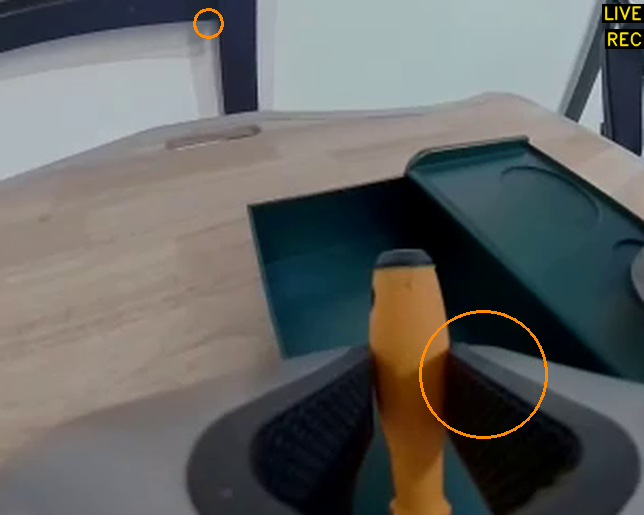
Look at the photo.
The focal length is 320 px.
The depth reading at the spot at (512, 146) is 22.0 cm.
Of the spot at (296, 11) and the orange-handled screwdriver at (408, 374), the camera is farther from the spot at (296, 11).
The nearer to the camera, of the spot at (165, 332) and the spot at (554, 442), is the spot at (554, 442).
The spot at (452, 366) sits 10.2 cm from the camera.
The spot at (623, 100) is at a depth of 59.7 cm.
